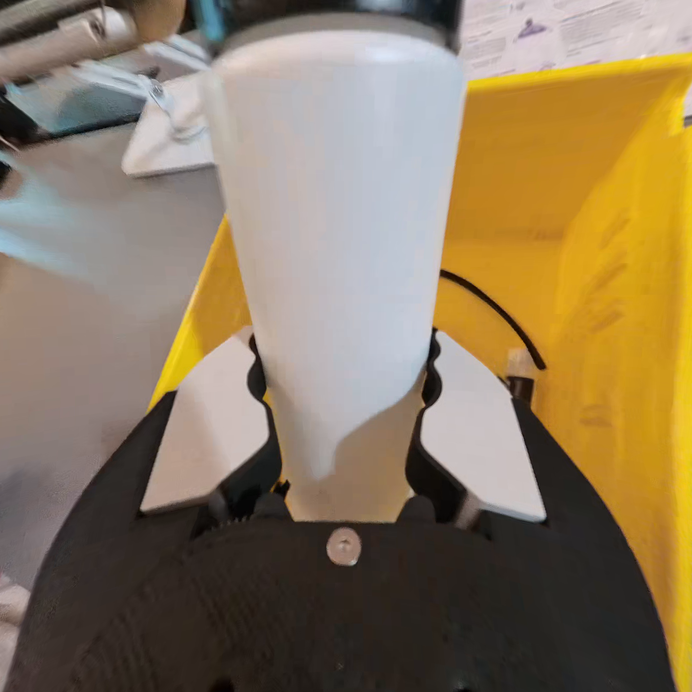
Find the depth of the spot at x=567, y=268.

about 18.6 cm

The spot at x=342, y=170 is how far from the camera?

about 6.1 cm

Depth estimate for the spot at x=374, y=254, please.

about 7.2 cm

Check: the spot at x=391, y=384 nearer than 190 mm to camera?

yes

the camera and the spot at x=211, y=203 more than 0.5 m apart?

no

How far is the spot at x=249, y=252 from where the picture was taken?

about 7.8 cm

